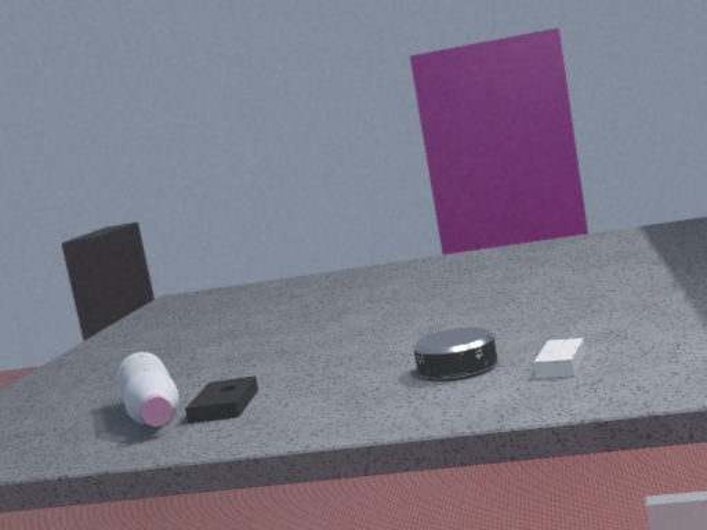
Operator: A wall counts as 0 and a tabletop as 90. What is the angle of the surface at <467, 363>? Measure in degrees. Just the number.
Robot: 0
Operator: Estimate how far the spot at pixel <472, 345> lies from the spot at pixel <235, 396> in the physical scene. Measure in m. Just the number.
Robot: 0.251
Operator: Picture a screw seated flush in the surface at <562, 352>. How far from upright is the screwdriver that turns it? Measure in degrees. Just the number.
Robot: 1
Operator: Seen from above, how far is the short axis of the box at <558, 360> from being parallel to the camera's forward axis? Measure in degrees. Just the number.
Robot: 69
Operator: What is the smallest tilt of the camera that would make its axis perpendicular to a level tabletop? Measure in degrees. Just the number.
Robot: 81
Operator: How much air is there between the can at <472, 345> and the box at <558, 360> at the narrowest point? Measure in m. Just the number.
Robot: 0.051
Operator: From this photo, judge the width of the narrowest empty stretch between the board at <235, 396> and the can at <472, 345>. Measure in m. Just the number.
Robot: 0.182
